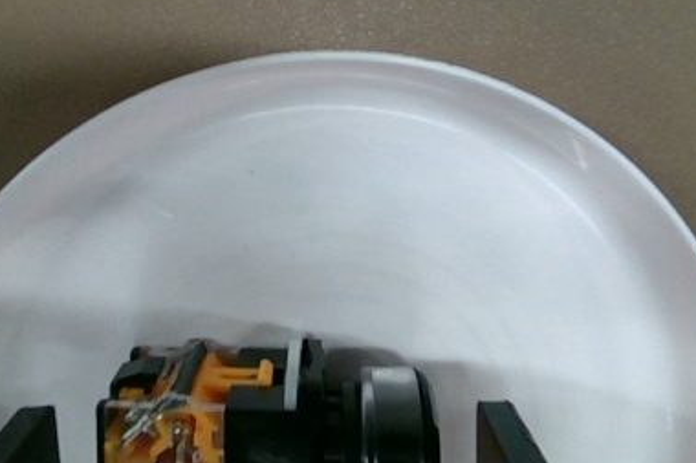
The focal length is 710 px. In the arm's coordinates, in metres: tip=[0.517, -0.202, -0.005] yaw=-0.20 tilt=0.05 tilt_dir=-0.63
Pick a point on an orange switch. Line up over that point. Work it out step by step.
Orange switch: pixel (266, 452)
Where the gripper would land: (266, 416)
Gap right in the picture ≈ 0.000 m
Gap up in the picture ≈ 0.005 m (measured in the arm's xy plane; from this camera angle, the point appears below the landing spot)
Picture right, in the arm's axes = (cos(yaw), sin(yaw)) = (cos(-0.20), sin(-0.20)) = (0.980, -0.199)
Picture up, in the arm's axes = (-sin(yaw), cos(yaw)) = (0.199, 0.980)
Move = gap right × picture right + gap up × picture up = 0.000 × (0.980, -0.199) + 0.005 × (0.199, 0.980) = (0.001, 0.005) m
New position = tip + move = (0.517, -0.202) + (0.001, 0.005) = (0.518, -0.197) m
Length of the move = √(0.001² + 0.005²) = 0.005 m
Lined up to begin with (within 0.02 m)? 0.005 < 0.02, so yes
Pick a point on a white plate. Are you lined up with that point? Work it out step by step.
White plate: pixel (328, 191)
Where the gripper would land: (266, 416)
Gap right in the picture ≈ 0.015 m
Gap up in the picture ≈ 0.053 m
Picture right, in the arm's axes = (cos(yaw), sin(yaw)) = (cos(-0.20), sin(-0.20)) = (0.980, -0.199)
Picture up, in the arm's axes = (-sin(yaw), cos(yaw)) = (0.199, 0.980)
Move = gap right × picture right + gap up × picture up = 0.015 × (0.980, -0.199) + 0.053 × (0.199, 0.980) = (0.025, 0.049) m
New position = tip + move = (0.517, -0.202) + (0.025, 0.049) = (0.542, -0.153) m
Length of the move = √(0.025² + 0.049²) = 0.055 m
Lined up (within 0.02 m)? 0.055 ≥ 0.02, so no
